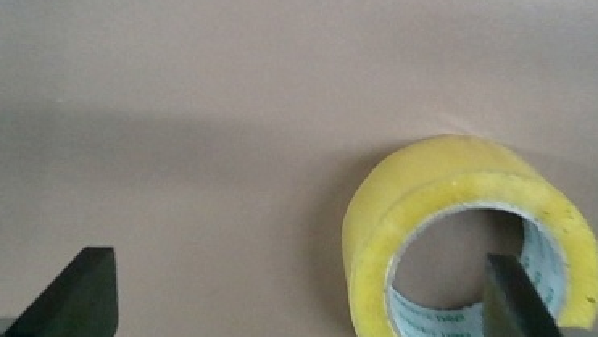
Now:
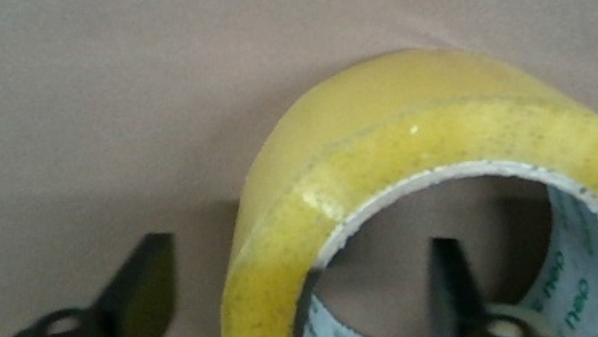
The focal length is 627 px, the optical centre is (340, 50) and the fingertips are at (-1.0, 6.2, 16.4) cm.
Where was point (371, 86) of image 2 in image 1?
[427, 159]
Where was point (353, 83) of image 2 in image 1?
[415, 156]
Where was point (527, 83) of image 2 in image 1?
[512, 161]
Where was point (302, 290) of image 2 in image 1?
[386, 283]
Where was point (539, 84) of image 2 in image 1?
[518, 162]
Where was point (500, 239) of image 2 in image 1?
[495, 235]
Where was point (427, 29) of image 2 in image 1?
[459, 124]
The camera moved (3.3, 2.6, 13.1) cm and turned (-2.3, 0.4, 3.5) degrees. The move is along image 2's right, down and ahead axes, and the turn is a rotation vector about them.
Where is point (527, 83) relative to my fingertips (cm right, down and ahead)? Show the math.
Same point in image 1: (512, 161)
Lens distortion: small
With the camera's turn undone = (512, 161) rotated by (2.3, -0.4, -3.5) degrees = (512, 125)
Disparity in y = 125 - 83 = 42 px
Pixels from centre = 125 - 50 = 75 px
Depth = (focal length * move down - pixels from centre * move ahead) / disparity = (627 * 2.6 - 75 * 13.1) / 42 = (1630.2 - 982.5) / 42 = 647.7 / 42 = 15.4 cm
Right of the camera = (x - centre x) * depth / focal length = (527 - 340) * 15.4 / 627 = 4.6 cm
Down from the camera = (y - centre y) * depth / focal length = (83 - 50) * 15.4 / 627 = 0.8 cm
From the fingertips = (right, down, depth) - fingertips = (4.6, 0.8, 15.4) - (-1.0, 6.2, 16.4) = (5.6, -5.4, -1.0) cm
Is that point where the fingertips would close? no
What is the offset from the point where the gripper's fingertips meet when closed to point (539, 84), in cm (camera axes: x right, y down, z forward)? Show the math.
Same point in image 1: (518, 162)
Lens distortion: small
With the camera's turn undone = (518, 162) rotated by (2.3, -0.4, -3.5) degrees = (518, 125)
Disparity in y = 125 - 84 = 41 px
Pixels from centre = 125 - 50 = 75 px
Depth = (focal length * move down - pixels from centre * move ahead) / disparity = (627 * 2.6 - 75 * 13.1) / 41 = (1630.2 - 982.5) / 41 = 647.7 / 41 = 15.8 cm
Right of the camera = (x - centre x) * depth / focal length = (539 - 340) * 15.8 / 627 = 5.0 cm
Down from the camera = (y - centre y) * depth / focal length = (84 - 50) * 15.8 / 627 = 0.9 cm
From the fingertips = (right, down, depth) - fingertips = (5.0, 0.9, 15.8) - (-1.0, 6.2, 16.4) = (6.0, -5.3, -0.6) cm
Is that point where the fingertips would close? no
